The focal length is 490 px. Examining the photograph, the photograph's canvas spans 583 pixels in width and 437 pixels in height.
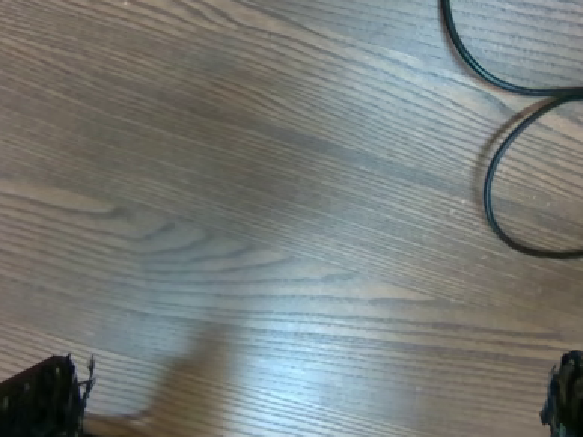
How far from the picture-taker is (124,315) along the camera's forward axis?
0.395m

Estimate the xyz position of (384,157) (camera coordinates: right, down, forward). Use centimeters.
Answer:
(6.8, -4.4, 35.2)

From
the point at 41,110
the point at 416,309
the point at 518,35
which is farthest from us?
the point at 416,309

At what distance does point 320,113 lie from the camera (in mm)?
345

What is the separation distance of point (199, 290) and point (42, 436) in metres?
0.300

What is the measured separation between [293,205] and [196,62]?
12.1 cm

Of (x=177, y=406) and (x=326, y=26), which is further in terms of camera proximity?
(x=177, y=406)

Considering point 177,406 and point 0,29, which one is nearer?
point 0,29

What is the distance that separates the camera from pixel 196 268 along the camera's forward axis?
38.1 cm

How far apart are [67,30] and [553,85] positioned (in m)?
0.338

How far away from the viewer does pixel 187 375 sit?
0.408 m

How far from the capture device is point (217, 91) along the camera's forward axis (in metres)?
0.344

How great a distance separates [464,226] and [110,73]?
0.278m

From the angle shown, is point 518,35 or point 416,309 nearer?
point 518,35

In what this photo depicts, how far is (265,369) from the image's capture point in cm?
40.4

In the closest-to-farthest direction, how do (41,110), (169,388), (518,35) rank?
(518,35), (41,110), (169,388)

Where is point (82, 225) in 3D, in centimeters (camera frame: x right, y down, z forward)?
(-15.6, 0.5, 37.5)

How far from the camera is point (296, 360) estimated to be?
40.1cm

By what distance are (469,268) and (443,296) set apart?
1.16 inches

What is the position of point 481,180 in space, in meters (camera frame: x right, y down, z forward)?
(0.141, -0.028, 0.354)

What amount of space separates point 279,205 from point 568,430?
0.286m

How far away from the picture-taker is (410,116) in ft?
1.125

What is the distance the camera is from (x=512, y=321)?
38.5 centimetres
